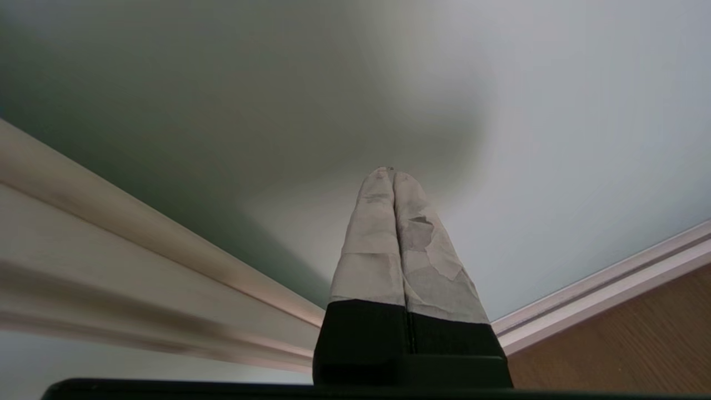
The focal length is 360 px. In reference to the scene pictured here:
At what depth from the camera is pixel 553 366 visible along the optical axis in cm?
65.1

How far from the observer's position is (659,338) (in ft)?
2.099

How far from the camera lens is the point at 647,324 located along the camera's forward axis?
0.652m

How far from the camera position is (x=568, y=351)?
0.658 metres

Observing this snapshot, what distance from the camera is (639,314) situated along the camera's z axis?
66.3cm

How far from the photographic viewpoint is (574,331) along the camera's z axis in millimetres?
668

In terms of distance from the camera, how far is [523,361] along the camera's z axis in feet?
2.189

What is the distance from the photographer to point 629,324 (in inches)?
25.90

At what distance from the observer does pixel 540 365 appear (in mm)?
657
